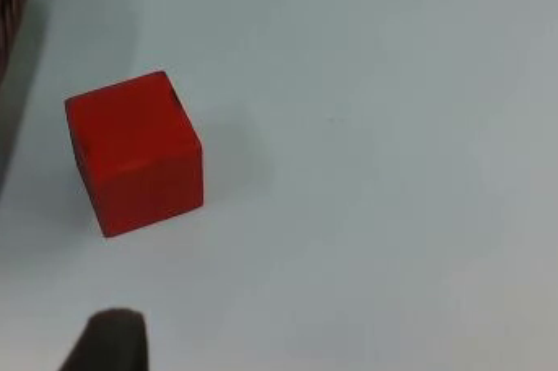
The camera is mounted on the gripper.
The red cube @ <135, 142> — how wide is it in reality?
2.1 inches

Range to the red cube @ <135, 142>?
17.0 inches

